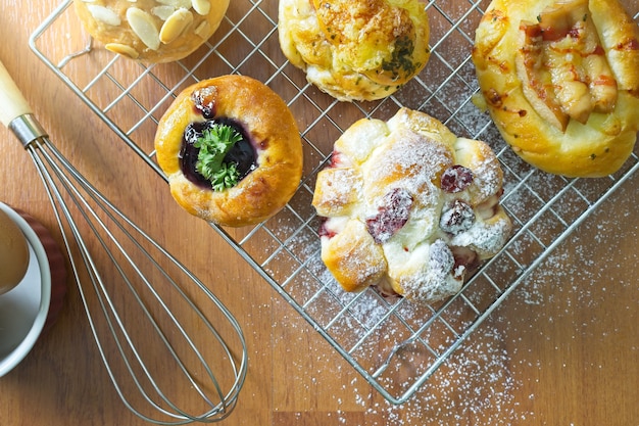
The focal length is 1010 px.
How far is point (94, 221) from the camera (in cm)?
56.9
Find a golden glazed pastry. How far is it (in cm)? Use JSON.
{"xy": [408, 206], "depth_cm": 49.4}
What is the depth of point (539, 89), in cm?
50.6
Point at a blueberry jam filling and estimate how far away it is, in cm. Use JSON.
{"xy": [232, 156], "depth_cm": 50.4}
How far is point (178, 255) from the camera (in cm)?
56.3
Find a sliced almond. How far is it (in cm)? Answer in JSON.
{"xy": [144, 27], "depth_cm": 50.6}
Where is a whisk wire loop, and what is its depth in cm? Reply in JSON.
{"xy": [137, 284], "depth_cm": 57.0}
